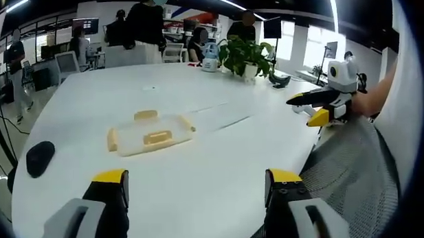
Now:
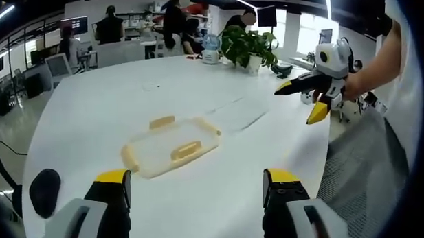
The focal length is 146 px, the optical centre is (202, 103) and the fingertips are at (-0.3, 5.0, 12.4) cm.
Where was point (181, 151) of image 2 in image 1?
[153, 137]
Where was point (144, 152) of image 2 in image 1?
[125, 136]
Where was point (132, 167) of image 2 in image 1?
[112, 146]
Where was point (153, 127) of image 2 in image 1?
[137, 118]
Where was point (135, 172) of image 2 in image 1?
[113, 151]
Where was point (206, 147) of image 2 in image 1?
[179, 138]
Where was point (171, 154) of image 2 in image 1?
[143, 139]
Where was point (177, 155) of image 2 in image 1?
[149, 140]
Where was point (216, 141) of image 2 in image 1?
[190, 135]
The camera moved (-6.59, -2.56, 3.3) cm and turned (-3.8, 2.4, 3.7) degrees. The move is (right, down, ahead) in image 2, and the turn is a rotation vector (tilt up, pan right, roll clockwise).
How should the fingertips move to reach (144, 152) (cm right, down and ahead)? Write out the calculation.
Match in image 1: (125, 136)
Lens distortion: too large to triangulate
Estimated depth ≈ 25.3 cm
Right of the camera ≈ -11.2 cm
Down from the camera ≈ 9.3 cm
From the fingertips = (right, down, depth) − fingertips = (-11.2, 9.3, 25.3) − (-0.3, 5.0, 12.4) = (-10.9, 4.3, 12.9) cm
Between the fingers? no
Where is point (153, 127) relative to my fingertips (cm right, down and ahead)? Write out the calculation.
Match in image 1: (137, 118)
Lens distortion: too large to triangulate
Estimated depth ≈ 29.2 cm
Right of the camera ≈ -10.2 cm
Down from the camera ≈ 5.0 cm
From the fingertips = (right, down, depth) − fingertips = (-10.2, 5.0, 29.2) − (-0.3, 5.0, 12.4) = (-9.9, 0.0, 16.8) cm
Between the fingers? no
